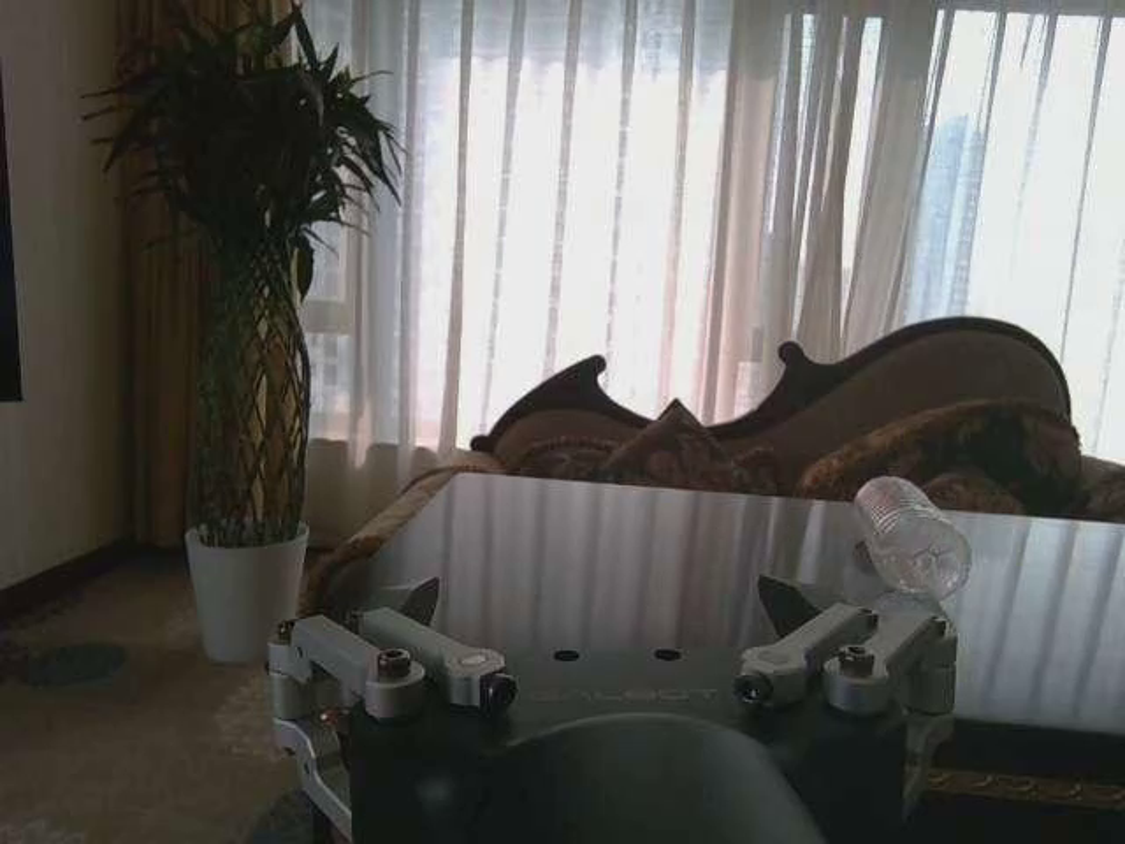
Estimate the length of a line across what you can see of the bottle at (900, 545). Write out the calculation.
True span ≈ 6.3 cm
Endpoints: (876, 569), (939, 510)
Span in the image = sqrt((939 - 876)^2 + (569 - 510)^2) = 86 px
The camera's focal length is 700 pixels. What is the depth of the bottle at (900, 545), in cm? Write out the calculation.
Distance = focal length * true span / span in the image = 700 * 6.3 / 86 = 51.3 cm
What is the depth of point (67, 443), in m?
2.355
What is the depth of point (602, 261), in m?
2.588
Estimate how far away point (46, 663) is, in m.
1.877
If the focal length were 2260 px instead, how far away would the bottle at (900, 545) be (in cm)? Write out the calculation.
Distance = focal length * true span / span in the image = 2260 * 6.3 / 86 = 165.6 cm
